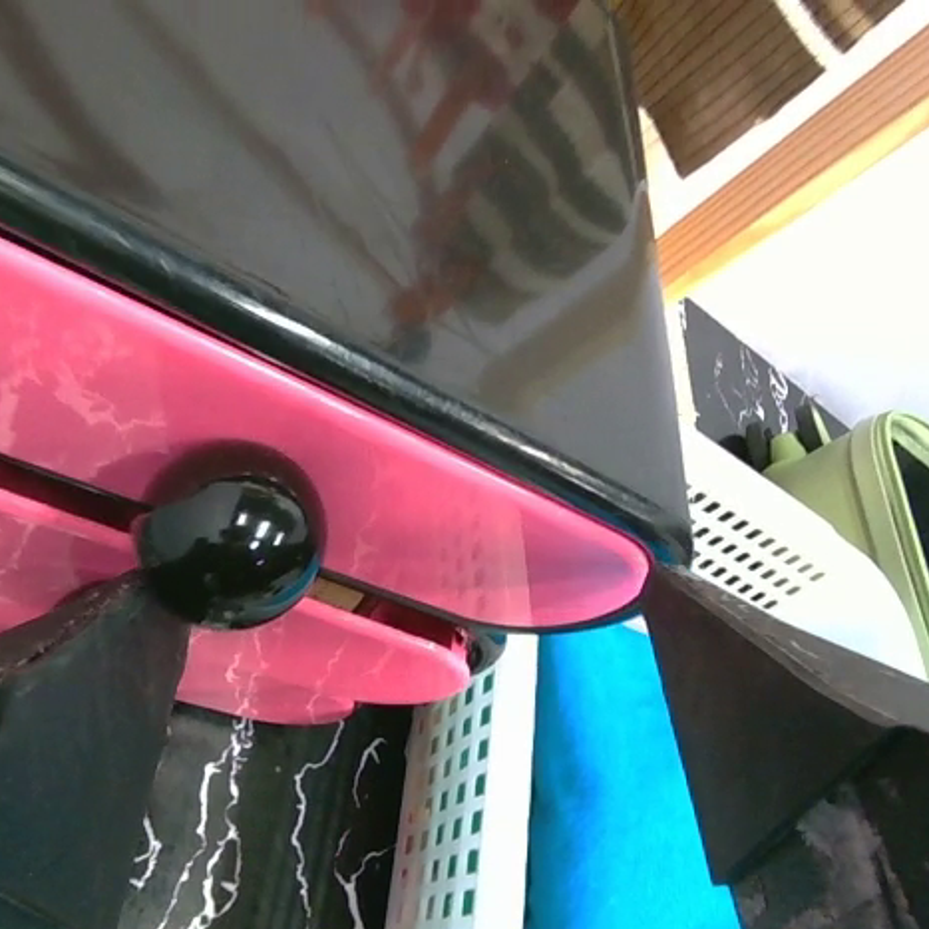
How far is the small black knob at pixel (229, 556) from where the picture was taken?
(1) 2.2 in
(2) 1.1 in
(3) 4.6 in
(3)
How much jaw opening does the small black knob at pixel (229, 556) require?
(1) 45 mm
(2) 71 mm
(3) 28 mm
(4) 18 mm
(3)
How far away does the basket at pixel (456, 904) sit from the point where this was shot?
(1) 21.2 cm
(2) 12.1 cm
(1)
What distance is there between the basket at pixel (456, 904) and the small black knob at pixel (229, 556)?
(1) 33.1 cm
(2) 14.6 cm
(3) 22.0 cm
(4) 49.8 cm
(2)
